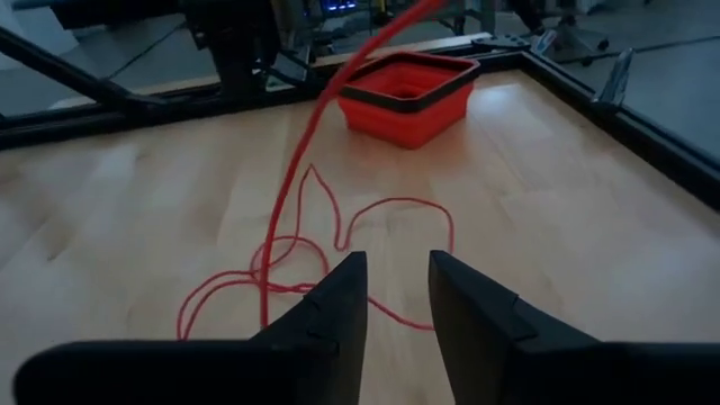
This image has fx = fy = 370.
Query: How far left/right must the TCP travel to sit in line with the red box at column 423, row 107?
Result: Right: 4.2 centimetres
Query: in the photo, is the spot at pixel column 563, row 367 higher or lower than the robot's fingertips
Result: Lower
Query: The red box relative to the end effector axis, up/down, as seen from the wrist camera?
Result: Up: 2.3 centimetres
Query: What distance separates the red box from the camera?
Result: 31.8 centimetres
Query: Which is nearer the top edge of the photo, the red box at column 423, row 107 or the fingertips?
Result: The red box at column 423, row 107
